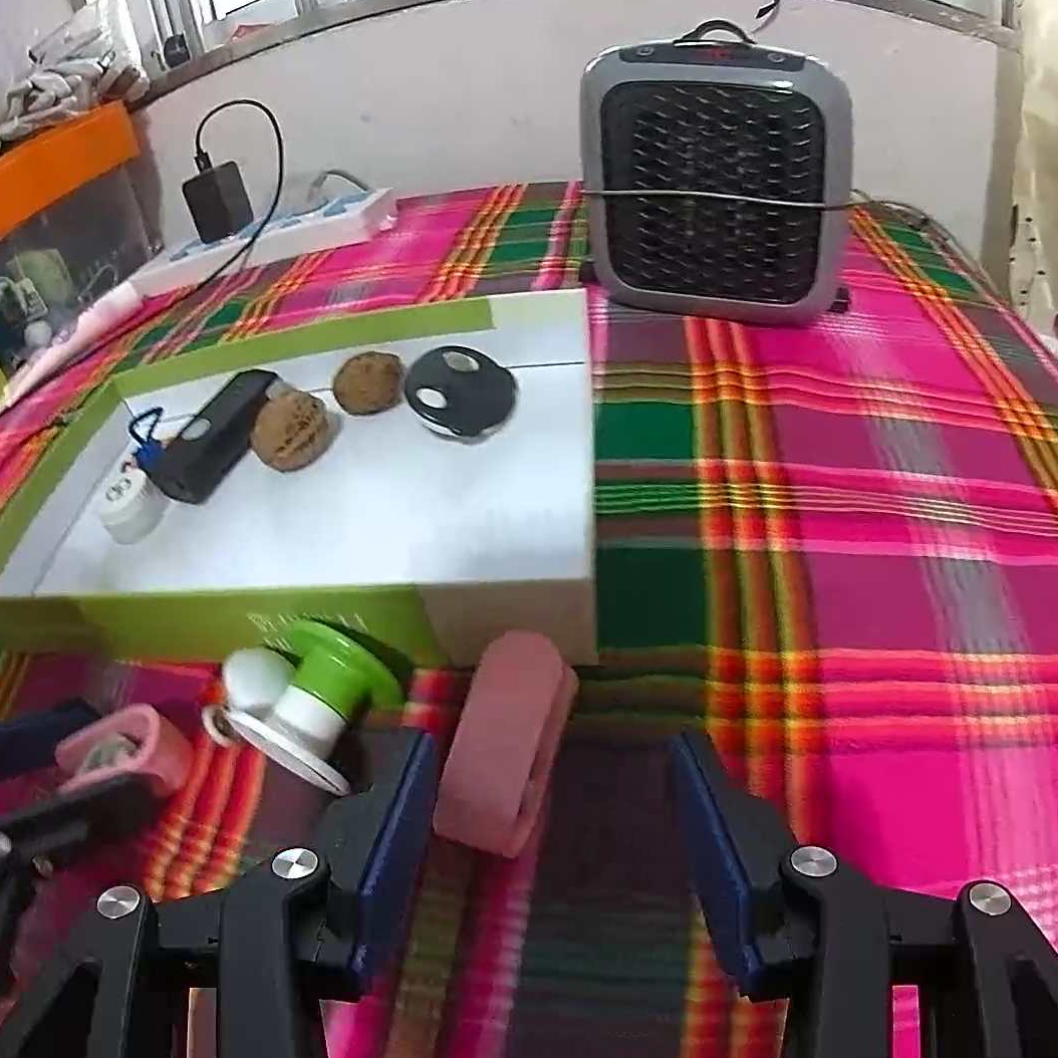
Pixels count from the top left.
<question>I'd like the real length of the flat pink case, please. [centimeters]</question>
<answer>Probably 4.9 cm.</answer>
<question>Judging by the image, how wide do you think the flat pink case is, in centimeters?</question>
<answer>Best guess: 2.3 cm.</answer>
<question>Which one is more distant from the lens: the flat pink case or the grey heater?</question>
<answer>I'd go with the grey heater.</answer>
